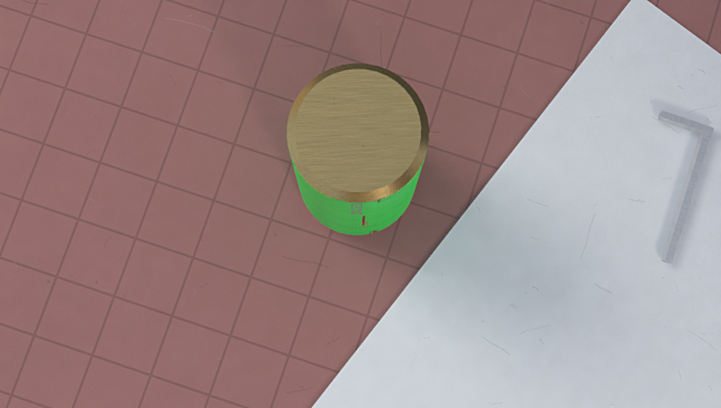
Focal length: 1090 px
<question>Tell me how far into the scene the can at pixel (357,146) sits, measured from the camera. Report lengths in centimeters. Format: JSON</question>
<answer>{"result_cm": 50.0}</answer>
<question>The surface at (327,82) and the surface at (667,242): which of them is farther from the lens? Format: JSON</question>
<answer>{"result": "surface at (667,242)"}</answer>
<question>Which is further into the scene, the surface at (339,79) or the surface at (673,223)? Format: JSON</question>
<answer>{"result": "surface at (673,223)"}</answer>
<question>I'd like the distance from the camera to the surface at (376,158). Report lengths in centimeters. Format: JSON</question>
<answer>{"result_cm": 49.9}</answer>
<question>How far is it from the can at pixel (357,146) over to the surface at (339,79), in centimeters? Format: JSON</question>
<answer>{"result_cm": 3.3}</answer>
